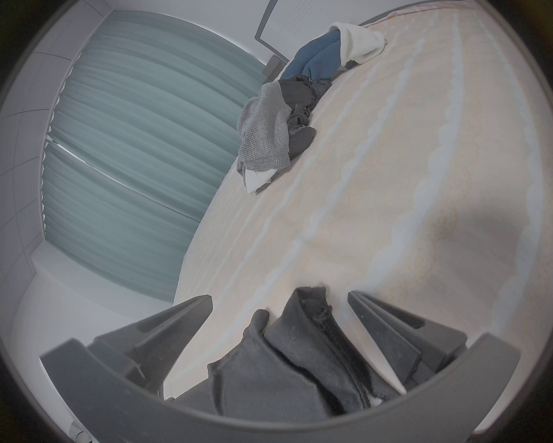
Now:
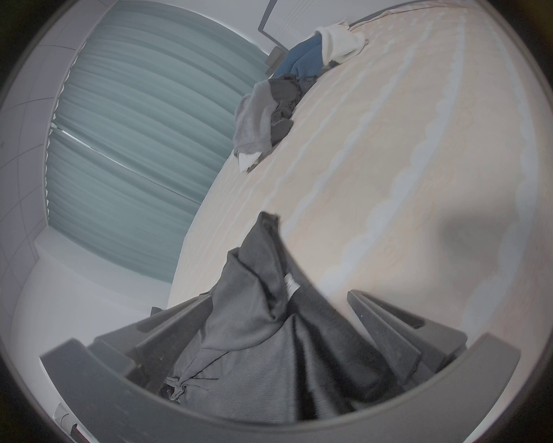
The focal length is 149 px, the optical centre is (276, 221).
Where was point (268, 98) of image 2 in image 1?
[280, 101]
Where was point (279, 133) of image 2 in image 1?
[299, 144]
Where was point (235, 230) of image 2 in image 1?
[249, 276]
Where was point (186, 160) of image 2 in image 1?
[183, 176]
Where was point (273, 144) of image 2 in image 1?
[291, 159]
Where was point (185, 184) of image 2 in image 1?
[183, 200]
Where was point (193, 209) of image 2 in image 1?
[192, 227]
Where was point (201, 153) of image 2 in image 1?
[199, 168]
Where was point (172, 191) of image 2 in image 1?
[170, 208]
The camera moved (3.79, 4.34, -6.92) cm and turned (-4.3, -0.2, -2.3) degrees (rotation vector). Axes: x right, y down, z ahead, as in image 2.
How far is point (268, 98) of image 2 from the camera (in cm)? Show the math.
Match in image 1: (280, 101)
Lens distortion: too large to triangulate
Estimated depth ≈ 29.3 cm
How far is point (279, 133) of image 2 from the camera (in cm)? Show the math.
Match in image 1: (299, 144)
Lens distortion: too large to triangulate
Estimated depth ≈ 28.5 cm
